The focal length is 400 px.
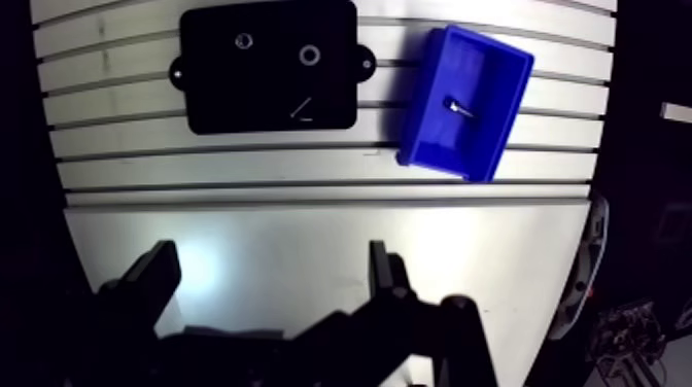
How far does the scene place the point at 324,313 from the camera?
583 mm

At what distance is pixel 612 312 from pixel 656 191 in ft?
2.53

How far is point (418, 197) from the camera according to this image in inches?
20.14

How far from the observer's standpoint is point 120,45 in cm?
40.8

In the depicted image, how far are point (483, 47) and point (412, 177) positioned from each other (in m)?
0.19

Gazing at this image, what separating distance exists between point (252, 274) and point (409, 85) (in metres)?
0.33

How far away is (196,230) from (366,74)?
301mm

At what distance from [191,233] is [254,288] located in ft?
0.41

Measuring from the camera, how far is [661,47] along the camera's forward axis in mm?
1226

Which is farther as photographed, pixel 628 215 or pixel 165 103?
pixel 628 215

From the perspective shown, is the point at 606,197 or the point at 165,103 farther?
the point at 606,197

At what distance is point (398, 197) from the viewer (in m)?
0.51

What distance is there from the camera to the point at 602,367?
6.054 ft

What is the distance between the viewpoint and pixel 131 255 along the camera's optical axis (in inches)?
20.92

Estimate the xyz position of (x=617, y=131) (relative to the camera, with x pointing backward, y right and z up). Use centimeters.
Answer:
(-141.8, 122.1, 32.4)

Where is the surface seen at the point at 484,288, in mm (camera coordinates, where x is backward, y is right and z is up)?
(-571, 219, -130)

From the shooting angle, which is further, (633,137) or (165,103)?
(633,137)

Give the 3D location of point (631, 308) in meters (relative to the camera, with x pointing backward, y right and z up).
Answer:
(-1.855, 1.755, -0.630)

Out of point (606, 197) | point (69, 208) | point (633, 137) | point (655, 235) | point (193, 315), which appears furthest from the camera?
point (655, 235)

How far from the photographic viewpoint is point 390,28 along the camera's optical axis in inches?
16.29

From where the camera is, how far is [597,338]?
6.244ft

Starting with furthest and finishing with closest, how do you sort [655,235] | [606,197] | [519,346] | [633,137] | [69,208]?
[655,235] > [606,197] > [633,137] > [519,346] > [69,208]
